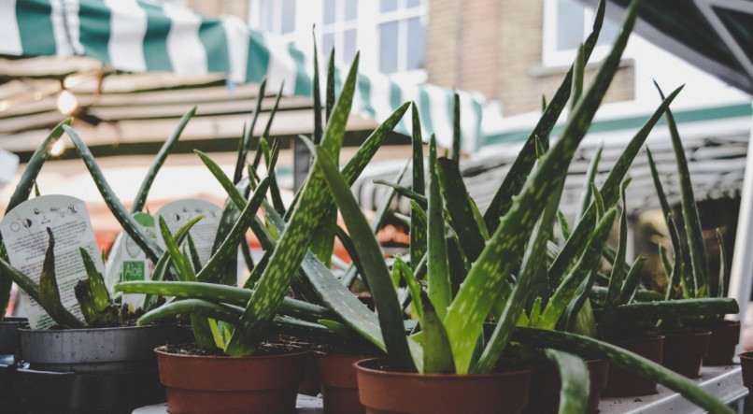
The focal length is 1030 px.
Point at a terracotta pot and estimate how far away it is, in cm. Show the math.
Location: (631, 379)
Edge pixels: (617, 396), (653, 336)
Span in pixels = √((653 − 617)² + (396 − 336)²) = 70 px
Real span ≈ 11.1 cm
Depth = focal length × real span / span in pixels = 1030 × 11.1 / 70 = 163.3 cm
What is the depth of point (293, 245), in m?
1.32
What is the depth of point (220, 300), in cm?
141.5
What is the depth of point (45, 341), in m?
1.56
